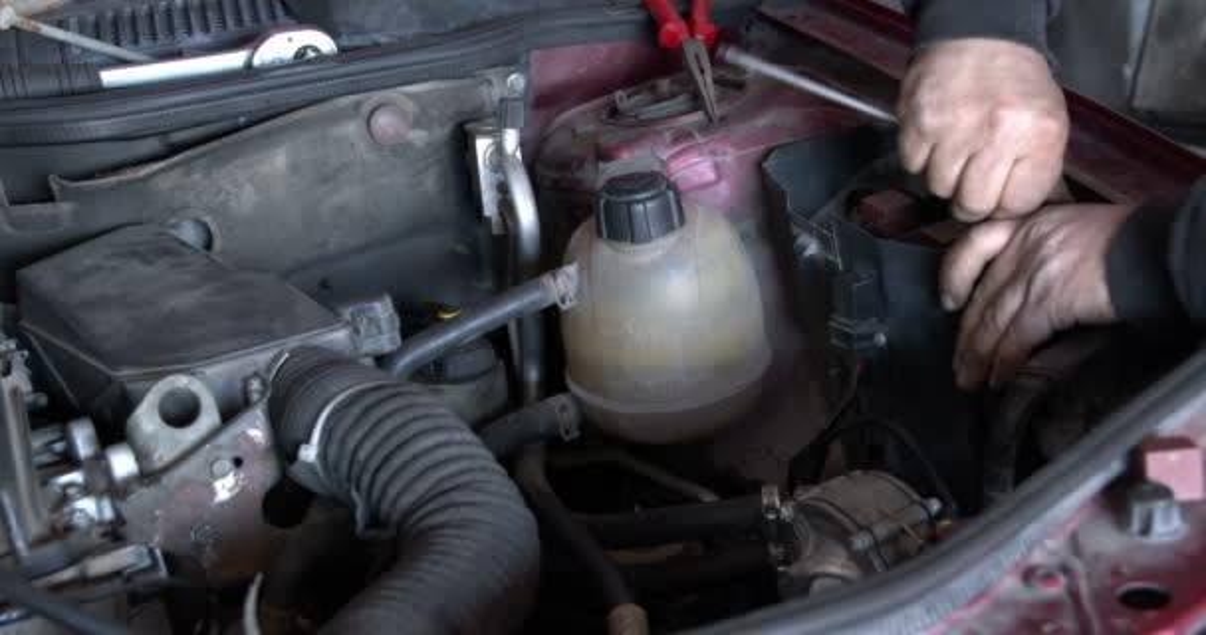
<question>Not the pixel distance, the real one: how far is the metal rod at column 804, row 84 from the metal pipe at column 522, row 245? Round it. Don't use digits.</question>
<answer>twenty-four centimetres</answer>
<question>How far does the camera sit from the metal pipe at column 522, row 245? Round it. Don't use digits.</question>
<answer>one hundred forty-nine centimetres</answer>
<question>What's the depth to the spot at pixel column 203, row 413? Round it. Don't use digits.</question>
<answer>one hundred twenty-two centimetres</answer>
